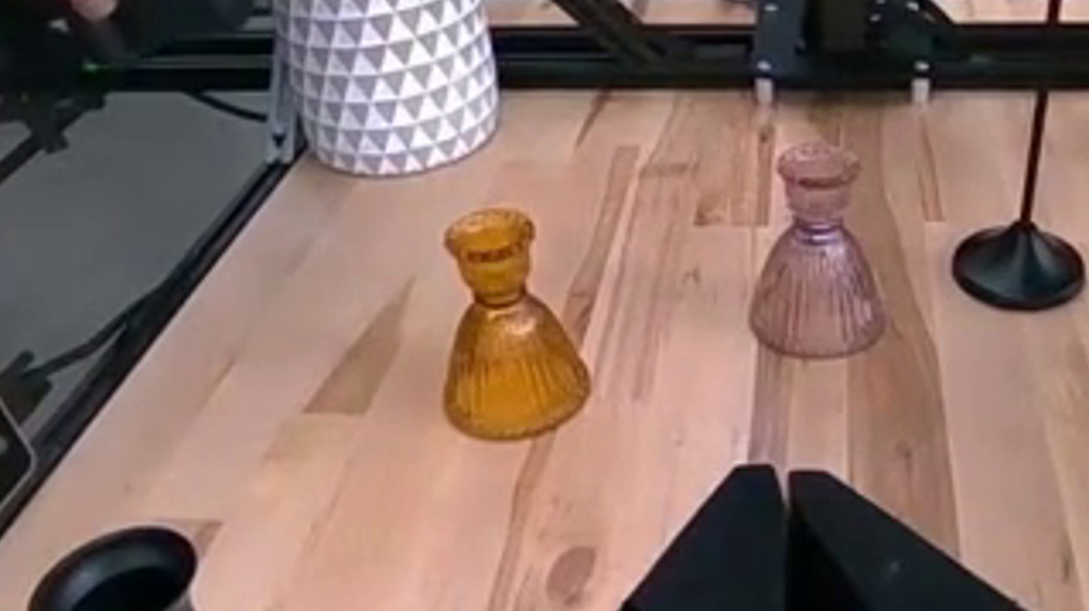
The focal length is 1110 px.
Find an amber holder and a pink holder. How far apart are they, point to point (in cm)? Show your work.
Amber holder: pixel (503, 336), depth ≈ 50.8 cm
Pink holder: pixel (817, 261), depth ≈ 54.9 cm
Gap in the image plane ≈ 15.2 cm
Depth gap = 54.9 − 50.8 = 4.1 cm
Straight-line distance = √(gap in the image plane² + depth gap²) = √(15.2² + 4.1²) = 15.7 cm
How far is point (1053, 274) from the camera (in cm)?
58.6
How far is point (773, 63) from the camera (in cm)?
78.4
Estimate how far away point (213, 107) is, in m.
0.823
